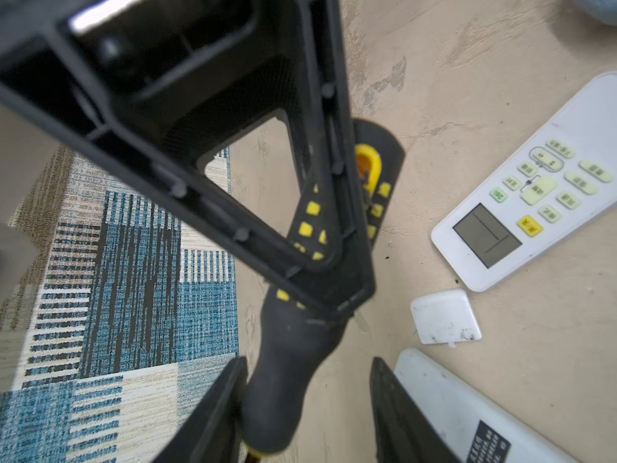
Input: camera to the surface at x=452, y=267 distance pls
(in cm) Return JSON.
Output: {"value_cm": 21.2}
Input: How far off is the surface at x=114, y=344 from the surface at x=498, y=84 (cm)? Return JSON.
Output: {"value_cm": 61.2}
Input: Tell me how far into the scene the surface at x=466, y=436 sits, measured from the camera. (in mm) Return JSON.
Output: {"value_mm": 179}
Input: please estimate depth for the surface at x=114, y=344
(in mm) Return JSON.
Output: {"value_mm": 447}
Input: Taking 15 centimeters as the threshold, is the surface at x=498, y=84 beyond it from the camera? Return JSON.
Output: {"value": true}
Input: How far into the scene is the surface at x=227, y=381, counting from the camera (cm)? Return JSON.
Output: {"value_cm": 8.0}
